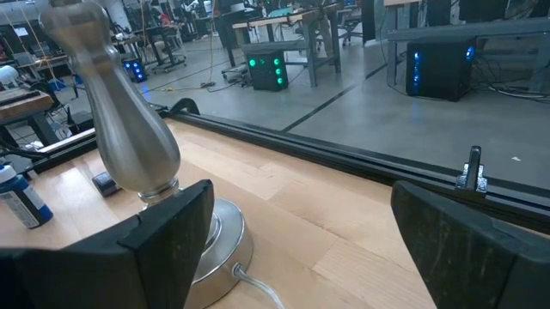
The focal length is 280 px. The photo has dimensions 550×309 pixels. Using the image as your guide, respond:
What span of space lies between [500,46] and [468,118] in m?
0.992

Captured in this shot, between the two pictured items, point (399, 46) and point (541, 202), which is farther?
point (399, 46)

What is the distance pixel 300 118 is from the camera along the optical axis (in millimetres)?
2244

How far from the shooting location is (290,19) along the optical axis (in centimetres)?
233.8

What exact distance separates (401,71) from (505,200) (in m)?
2.681

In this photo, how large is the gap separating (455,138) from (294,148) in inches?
62.72

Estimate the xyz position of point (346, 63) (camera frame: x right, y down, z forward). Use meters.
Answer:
(0.861, -1.116, 3.346)

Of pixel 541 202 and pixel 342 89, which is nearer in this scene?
pixel 541 202

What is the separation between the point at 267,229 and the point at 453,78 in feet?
7.266

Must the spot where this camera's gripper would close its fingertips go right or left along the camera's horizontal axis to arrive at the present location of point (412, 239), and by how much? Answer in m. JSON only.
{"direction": "right", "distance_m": 0.035}

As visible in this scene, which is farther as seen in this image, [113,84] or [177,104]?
[177,104]

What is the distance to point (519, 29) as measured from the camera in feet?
5.764

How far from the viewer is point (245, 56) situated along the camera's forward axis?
121.75 inches

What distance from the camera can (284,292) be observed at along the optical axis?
0.795 feet

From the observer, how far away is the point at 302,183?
37.0 cm

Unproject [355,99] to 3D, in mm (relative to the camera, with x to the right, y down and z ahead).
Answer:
(695, -489, 2413)

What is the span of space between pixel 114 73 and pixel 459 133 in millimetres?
1945

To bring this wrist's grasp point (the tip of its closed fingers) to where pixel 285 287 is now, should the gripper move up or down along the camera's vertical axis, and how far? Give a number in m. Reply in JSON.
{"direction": "down", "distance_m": 0.099}

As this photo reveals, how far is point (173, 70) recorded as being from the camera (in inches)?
149.47

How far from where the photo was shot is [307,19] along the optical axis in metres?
2.427

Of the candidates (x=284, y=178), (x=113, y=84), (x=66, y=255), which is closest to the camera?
(x=66, y=255)

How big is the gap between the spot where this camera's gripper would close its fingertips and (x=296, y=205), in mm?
226

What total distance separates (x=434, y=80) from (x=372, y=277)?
2272 mm

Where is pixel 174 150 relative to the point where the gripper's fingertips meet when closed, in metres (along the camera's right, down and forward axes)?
(-0.097, -0.022, 0.125)

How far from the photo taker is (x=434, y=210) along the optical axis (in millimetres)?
80

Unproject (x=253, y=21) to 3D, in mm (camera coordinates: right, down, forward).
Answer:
(-204, -1216, 2499)

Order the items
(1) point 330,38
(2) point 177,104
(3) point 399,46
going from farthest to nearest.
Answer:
(1) point 330,38 → (3) point 399,46 → (2) point 177,104
